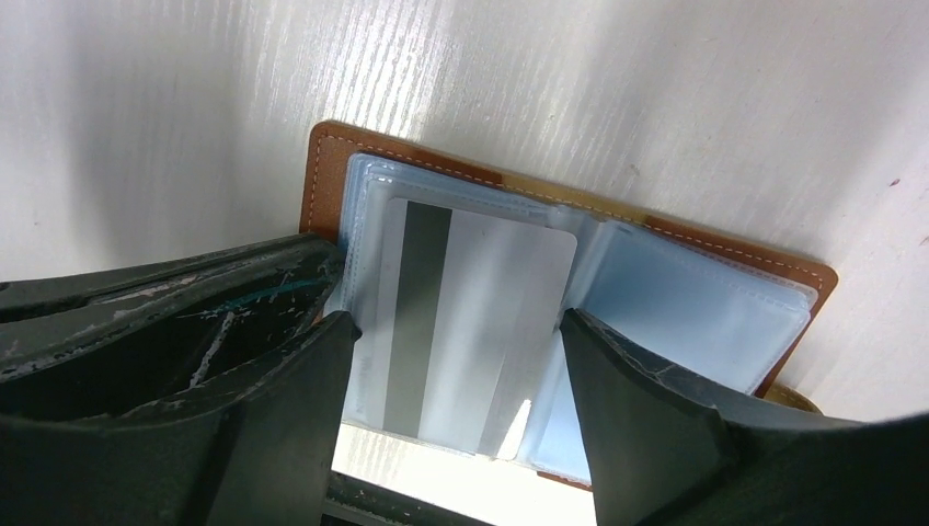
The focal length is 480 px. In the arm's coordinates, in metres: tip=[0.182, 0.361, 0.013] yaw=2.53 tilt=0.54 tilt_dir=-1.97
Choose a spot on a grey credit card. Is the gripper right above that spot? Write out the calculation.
Grey credit card: at (471, 318)
Spot straight below the gripper: (458, 312)
Gap right in the picture: about 0.005 m
Gap up in the picture: about -0.002 m
Picture right, in the arm's axes = (cos(yaw), sin(yaw)) = (cos(2.53), sin(2.53)) = (-0.819, 0.574)
Picture up, in the arm's axes = (-sin(yaw), cos(yaw)) = (-0.574, -0.819)
Move = gap right * picture right + gap up * picture up = 0.005 * (-0.819, 0.574) + (-0.002) * (-0.574, -0.819) = (-0.003, 0.005) m
New position = tip + move = (0.182, 0.361) + (-0.003, 0.005) = (0.179, 0.366) m
Length of the move = sqrt((-0.003)^2 + 0.005^2) = 0.006 m
Lined up (within 0.02 m)? 0.006 < 0.02, so yes
